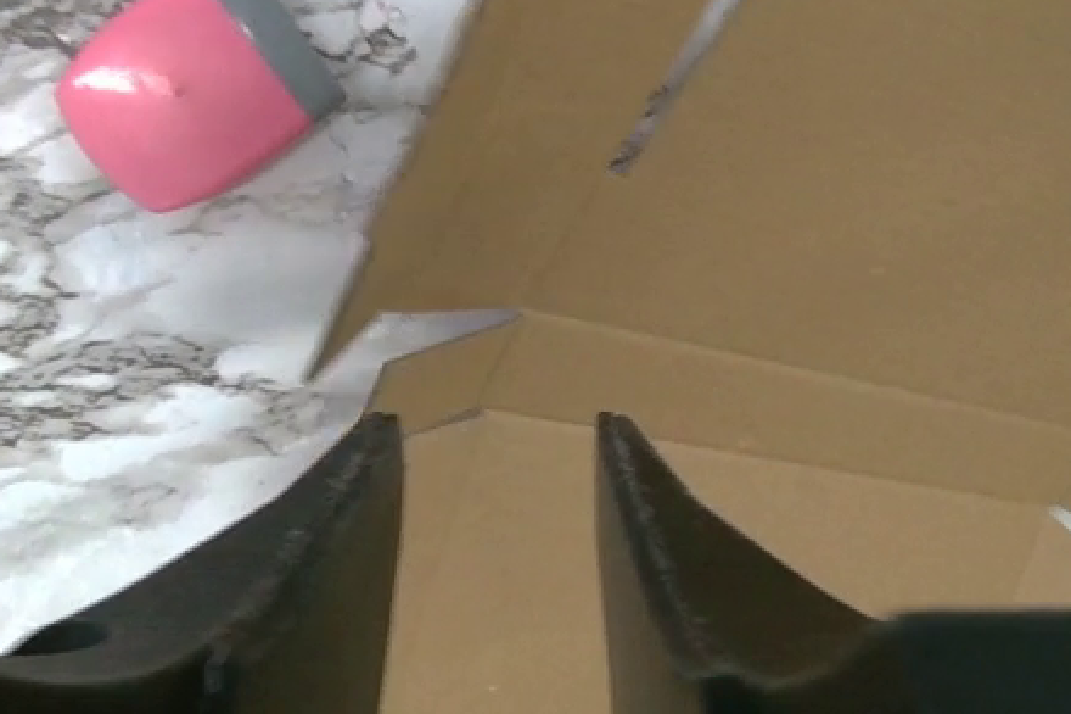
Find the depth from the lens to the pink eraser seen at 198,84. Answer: The pink eraser seen at 198,84 is at a depth of 225 mm.
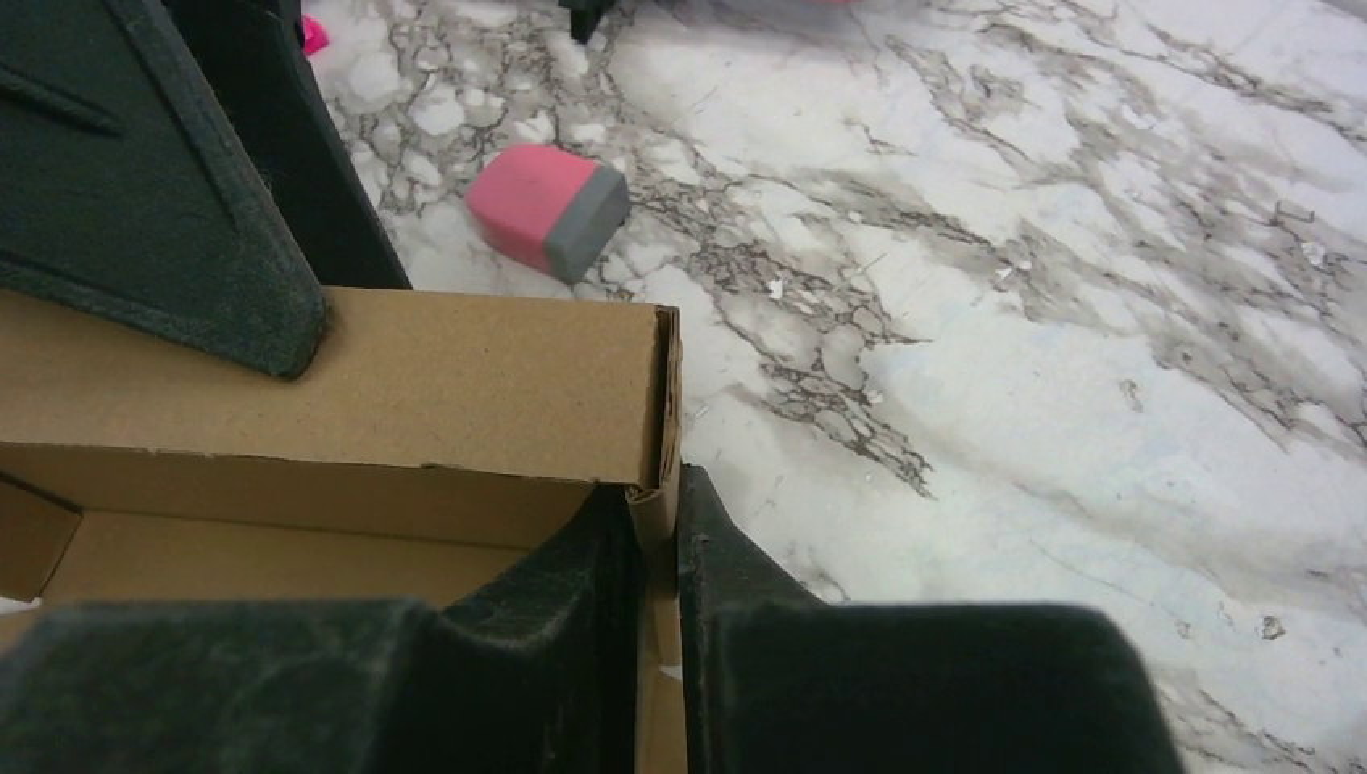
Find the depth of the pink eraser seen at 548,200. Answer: The pink eraser seen at 548,200 is at a depth of 255 mm.
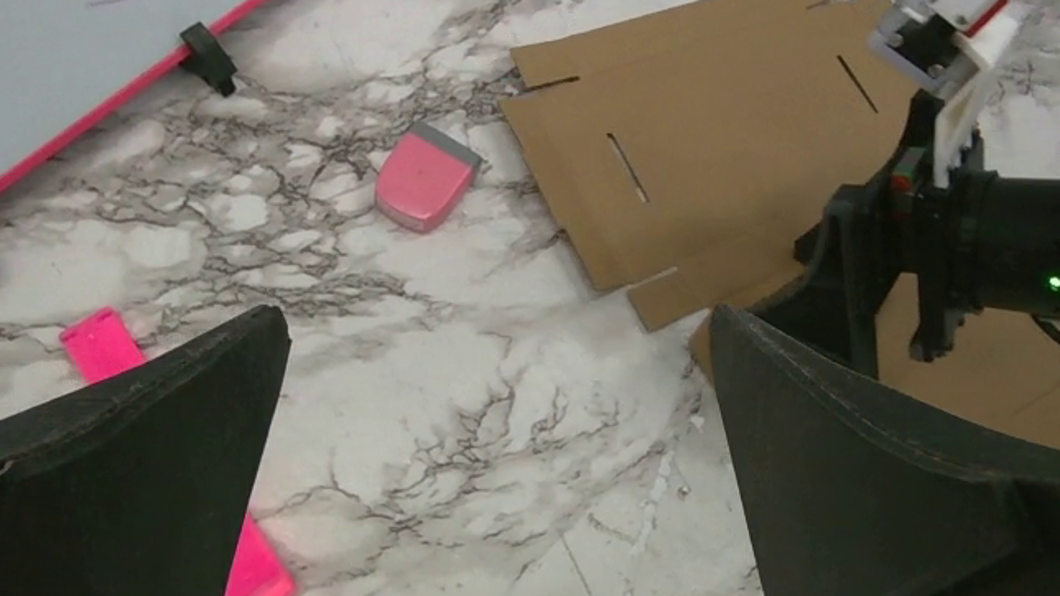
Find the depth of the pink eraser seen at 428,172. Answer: The pink eraser seen at 428,172 is at a depth of 381 mm.
